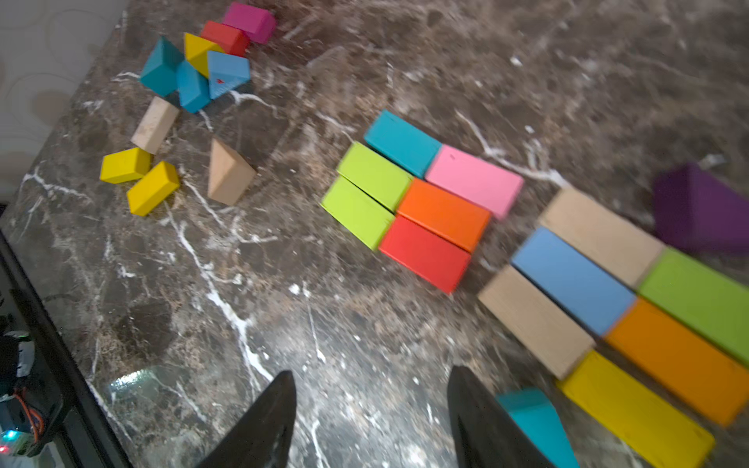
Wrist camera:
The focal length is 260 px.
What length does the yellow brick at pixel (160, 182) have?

0.065 meters

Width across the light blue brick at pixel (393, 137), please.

0.031 meters

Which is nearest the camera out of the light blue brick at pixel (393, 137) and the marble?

the light blue brick

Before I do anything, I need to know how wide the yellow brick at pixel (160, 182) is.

0.033 meters

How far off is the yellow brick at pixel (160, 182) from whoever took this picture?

0.287 meters

